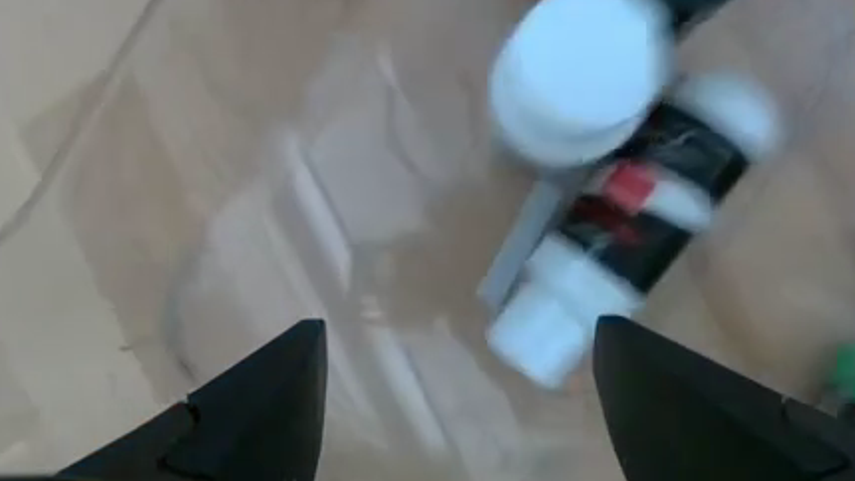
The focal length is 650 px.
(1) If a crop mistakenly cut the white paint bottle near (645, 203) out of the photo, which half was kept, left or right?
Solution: left
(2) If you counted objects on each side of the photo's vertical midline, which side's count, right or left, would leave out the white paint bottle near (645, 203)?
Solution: left
